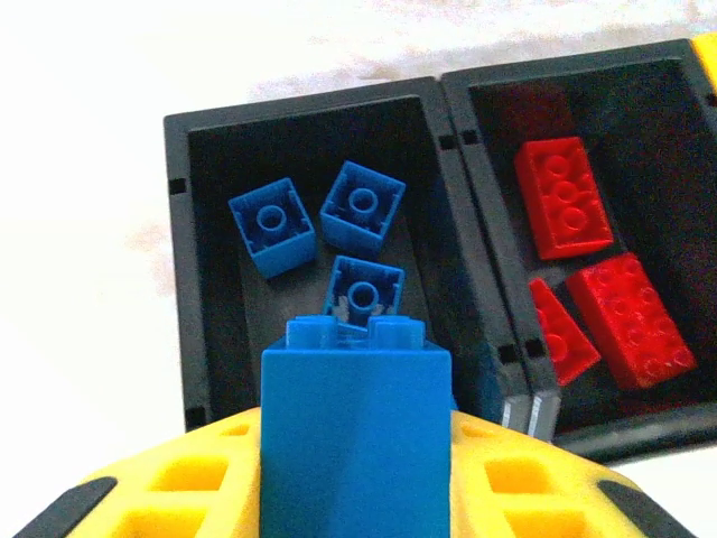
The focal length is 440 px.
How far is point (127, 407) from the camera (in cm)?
22.6
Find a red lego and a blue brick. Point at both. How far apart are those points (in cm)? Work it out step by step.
Red lego: at (643, 348), depth: about 21.7 cm
Blue brick: at (356, 400), depth: about 7.3 cm
Offset across the image: about 14.6 cm
Depth offset = 21.7 - 7.3 = 14.4 cm
Distance = sqrt(offset across the image^2 + depth offset^2) = sqrt(14.6^2 + 14.4^2) = 20.5 cm
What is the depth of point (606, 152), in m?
0.255
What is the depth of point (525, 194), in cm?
25.2
